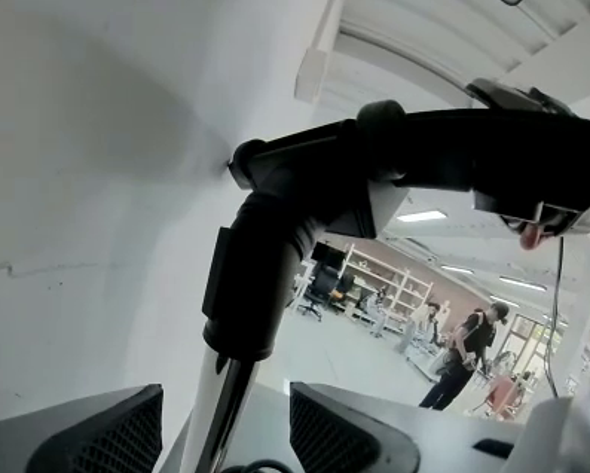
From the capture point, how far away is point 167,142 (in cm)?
10.9

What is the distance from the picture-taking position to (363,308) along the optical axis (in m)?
5.400

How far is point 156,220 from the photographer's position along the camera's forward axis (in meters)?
0.123

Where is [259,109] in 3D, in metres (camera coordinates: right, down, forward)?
(-0.037, -0.159, 0.267)

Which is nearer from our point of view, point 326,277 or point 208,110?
point 208,110

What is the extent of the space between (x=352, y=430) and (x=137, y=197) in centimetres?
14.1

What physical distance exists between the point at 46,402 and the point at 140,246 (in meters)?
0.102

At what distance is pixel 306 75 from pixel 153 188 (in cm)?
45.2

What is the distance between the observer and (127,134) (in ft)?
0.251

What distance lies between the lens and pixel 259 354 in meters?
0.098

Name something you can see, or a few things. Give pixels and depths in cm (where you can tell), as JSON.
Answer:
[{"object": "silver wand tube", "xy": [217, 427], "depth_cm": 9.9}, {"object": "black sleeve", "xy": [256, 271], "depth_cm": 9.2}, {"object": "bent black handle", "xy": [424, 161]}]

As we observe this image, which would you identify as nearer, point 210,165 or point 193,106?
point 193,106

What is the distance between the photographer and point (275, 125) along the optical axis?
0.399 meters

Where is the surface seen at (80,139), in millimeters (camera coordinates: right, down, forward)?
(-70, -38, 53)

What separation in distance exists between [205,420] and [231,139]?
23.5cm

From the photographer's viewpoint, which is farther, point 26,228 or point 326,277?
point 326,277

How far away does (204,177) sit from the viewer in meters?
0.177

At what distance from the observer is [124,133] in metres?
0.074
